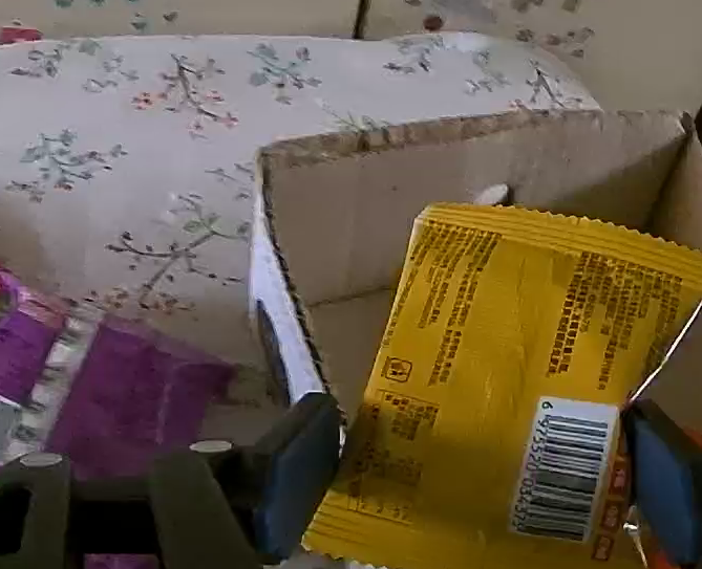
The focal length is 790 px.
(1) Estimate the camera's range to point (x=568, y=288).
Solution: Estimated at 125 mm.
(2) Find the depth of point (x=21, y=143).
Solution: About 344 mm.
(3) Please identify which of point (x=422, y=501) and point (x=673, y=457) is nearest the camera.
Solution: The closer one is point (x=673, y=457).
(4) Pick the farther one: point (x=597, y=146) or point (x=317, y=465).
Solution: Point (x=597, y=146) is the farther one.
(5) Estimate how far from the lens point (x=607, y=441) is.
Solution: I'd say 116 mm.
